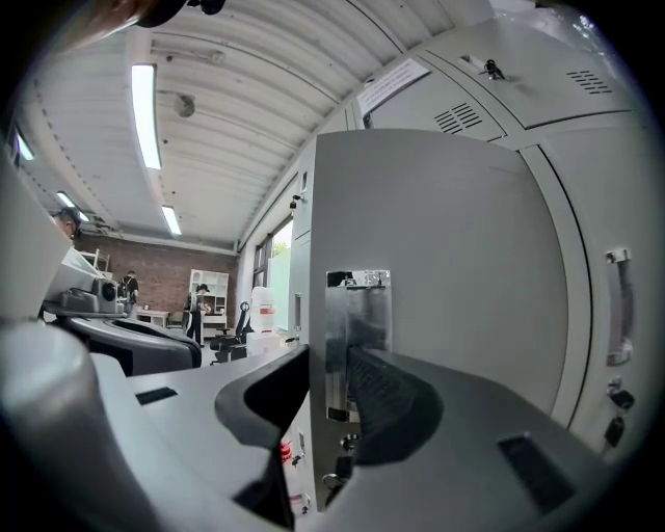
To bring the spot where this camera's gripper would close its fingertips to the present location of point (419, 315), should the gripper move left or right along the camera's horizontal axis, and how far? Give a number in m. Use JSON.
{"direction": "right", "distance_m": 0.068}

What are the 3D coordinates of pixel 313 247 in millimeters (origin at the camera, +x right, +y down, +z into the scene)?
(-14, -15, 115)

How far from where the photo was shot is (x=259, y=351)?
1.273 m

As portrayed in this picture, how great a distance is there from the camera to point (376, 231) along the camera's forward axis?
0.363ft

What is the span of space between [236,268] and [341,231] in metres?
4.451

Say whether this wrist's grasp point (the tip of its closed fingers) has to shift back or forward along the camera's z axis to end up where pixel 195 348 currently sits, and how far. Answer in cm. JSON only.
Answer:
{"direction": "back", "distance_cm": 2.1}

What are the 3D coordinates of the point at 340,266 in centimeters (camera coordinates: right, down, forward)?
(0.6, -0.1, 11.0)

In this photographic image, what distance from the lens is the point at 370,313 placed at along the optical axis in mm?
103

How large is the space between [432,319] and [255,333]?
5.255ft

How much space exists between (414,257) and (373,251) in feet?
0.098

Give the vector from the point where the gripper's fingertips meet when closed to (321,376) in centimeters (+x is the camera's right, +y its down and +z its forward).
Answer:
(-0.1, 2.5, -0.8)

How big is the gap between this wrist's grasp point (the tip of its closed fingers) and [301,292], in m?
0.331

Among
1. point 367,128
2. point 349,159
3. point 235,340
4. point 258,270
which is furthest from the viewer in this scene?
point 258,270

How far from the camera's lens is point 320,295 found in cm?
10.9

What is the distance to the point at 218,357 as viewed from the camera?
156.2 centimetres

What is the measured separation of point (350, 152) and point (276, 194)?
2262mm

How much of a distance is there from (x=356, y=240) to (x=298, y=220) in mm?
437

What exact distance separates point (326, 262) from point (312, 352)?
0.065 m

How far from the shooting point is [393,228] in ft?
0.360

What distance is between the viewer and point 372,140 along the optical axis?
123 mm

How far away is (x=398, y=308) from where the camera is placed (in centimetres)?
10.2

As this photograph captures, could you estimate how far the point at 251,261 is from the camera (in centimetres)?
342.8

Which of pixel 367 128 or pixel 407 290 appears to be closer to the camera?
pixel 407 290

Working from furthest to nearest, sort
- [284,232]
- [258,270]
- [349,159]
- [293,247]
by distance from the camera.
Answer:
1. [258,270]
2. [284,232]
3. [293,247]
4. [349,159]

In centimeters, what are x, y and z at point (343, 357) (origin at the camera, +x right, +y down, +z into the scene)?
(0.8, 6.3, 10.0)

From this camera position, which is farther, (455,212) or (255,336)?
(255,336)

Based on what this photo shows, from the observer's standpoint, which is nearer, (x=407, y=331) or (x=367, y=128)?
(x=407, y=331)
